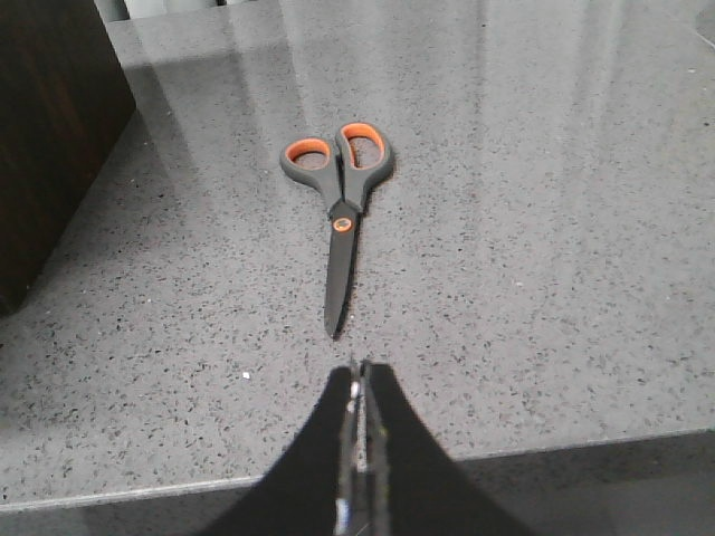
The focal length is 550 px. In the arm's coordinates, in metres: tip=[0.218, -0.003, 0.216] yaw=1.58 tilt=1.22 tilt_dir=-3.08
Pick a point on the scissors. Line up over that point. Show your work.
Scissors: at (343, 181)
Going straight down, the gripper lands: below the picture
Error right in the picture ≈ -0.024 m
Error up in the picture ≈ 0.241 m
Picture right, in the arm's axes = (cos(yaw), sin(yaw)) = (cos(1.58), sin(1.58)) = (-0.009, 1.000)
Picture up, in the arm's axes = (-sin(yaw), cos(yaw)) = (-1.000, -0.009)
Move = error right × picture right + error up × picture up = -0.024 × (-0.009, 1.000) + 0.241 × (-1.000, -0.009) = (-0.241, -0.026) m
New position = tip + move = (0.218, -0.003) + (-0.241, -0.026) = (-0.023, -0.029) m
Length of the move = √((-0.241)² + (-0.026)²) = 0.242 m
Already lined up (within 0.02 m)? 0.242 ≥ 0.02, so no
